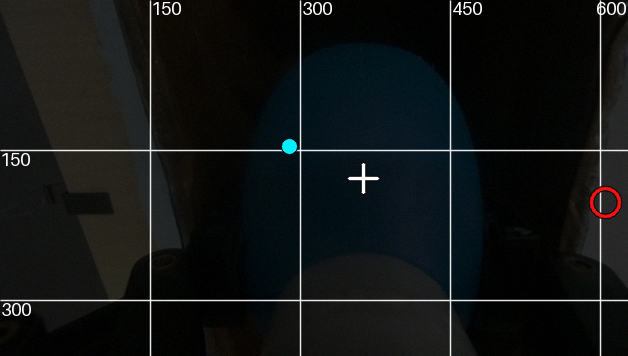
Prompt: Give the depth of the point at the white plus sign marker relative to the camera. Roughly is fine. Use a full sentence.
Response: From where the picture was taken, the point at the white plus sign marker is about 7 centimeters away.

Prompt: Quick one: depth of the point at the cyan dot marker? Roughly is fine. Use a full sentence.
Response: The point at the cyan dot marker lies at roughly 8 centimeters from the camera.

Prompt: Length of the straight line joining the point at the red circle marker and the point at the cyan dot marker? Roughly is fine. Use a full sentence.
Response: distance from the point at the red circle marker to the point at the cyan dot marker is roughly 28 centimeters

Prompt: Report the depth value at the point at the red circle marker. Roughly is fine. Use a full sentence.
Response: The estimated depth of the point at the red circle marker from the camera is 24 centimeters.

